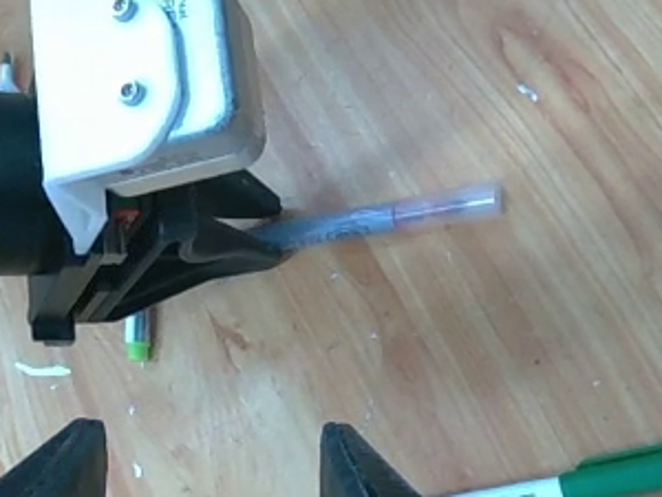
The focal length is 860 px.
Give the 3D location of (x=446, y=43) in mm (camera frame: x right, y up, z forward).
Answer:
(44, 79, 347)

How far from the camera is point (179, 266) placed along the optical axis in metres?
0.313

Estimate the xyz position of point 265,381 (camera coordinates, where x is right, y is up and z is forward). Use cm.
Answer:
(-2.7, -5.4, 34.5)

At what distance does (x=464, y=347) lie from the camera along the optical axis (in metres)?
0.318

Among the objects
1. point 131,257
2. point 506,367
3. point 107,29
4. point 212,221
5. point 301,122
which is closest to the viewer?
point 107,29

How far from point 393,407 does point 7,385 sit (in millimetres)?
192

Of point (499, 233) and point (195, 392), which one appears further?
point (195, 392)

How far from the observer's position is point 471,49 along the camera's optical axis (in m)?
0.342

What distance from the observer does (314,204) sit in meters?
0.353

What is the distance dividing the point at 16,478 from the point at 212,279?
0.235 metres

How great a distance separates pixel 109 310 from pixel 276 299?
78 millimetres

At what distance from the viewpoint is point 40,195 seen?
24.1 cm

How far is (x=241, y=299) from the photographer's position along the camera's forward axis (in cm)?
35.7

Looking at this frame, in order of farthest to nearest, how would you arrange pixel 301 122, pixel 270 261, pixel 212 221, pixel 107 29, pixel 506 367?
1. pixel 301 122
2. pixel 270 261
3. pixel 506 367
4. pixel 212 221
5. pixel 107 29

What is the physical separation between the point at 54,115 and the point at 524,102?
0.643ft

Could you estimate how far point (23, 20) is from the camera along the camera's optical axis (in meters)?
0.438

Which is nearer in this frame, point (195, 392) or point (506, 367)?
point (506, 367)

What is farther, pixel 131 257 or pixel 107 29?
pixel 131 257

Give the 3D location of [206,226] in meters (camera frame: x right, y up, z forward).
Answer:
(-0.042, 0.007, 0.285)

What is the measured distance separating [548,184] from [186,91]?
0.175 metres

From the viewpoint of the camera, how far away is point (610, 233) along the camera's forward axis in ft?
1.012

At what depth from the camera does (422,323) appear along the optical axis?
1.069 ft

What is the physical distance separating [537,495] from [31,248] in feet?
0.596
